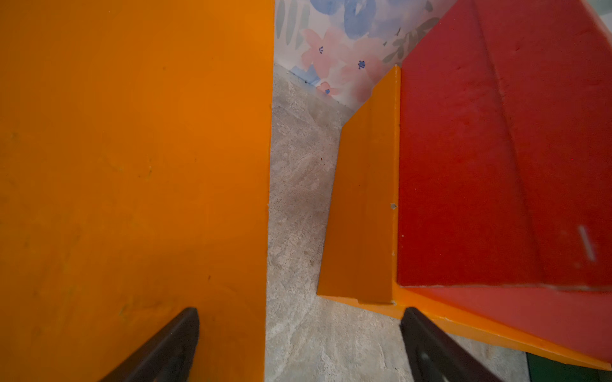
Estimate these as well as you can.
Question: Are the camera and pixel column 493, row 353 separated by more than 7 inches? True or false?
Answer: true

Question: Which is nearer in depth, pixel column 425, row 254 or pixel column 338, row 310?
Answer: pixel column 425, row 254

Question: How much farther off is pixel column 410, row 187 than pixel column 181, row 171? Round it. Write numbers in words.
Answer: two inches

Question: Estimate the real-world distance between pixel column 91, row 111 and pixel column 181, row 171. Round it. Write numbers in words.
Answer: two inches

Question: So which is further, pixel column 91, row 111 or pixel column 399, row 211?
Answer: pixel column 399, row 211

Question: From pixel column 410, row 187, how far is pixel column 338, row 310? Round it. Write numbers in words.
Answer: six inches

